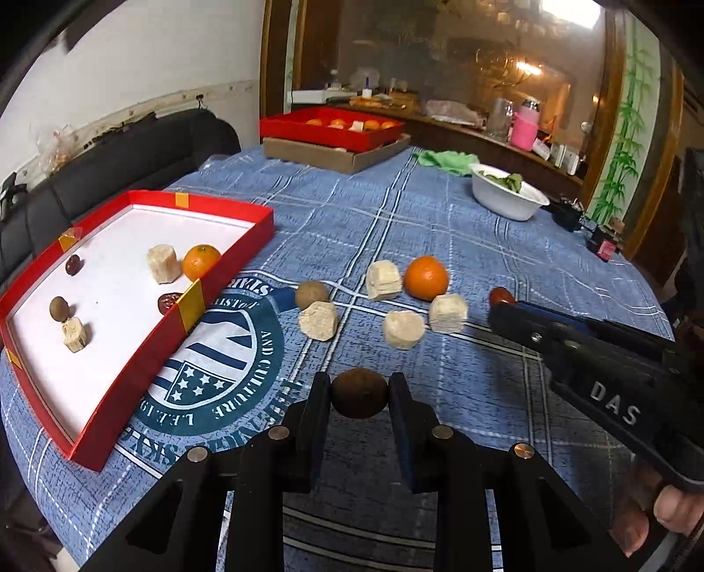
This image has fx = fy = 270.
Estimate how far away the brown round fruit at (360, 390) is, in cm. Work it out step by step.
Real span: about 2.3 cm
Opposite edges: (360, 367), (360, 419)
Span in the image = 419 - 367 = 52 px
Depth = focal length * real span / span in the image = 270 * 2.3 / 52 = 11.9 cm
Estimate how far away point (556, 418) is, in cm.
14.1
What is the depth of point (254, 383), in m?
0.15
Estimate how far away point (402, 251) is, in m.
0.25
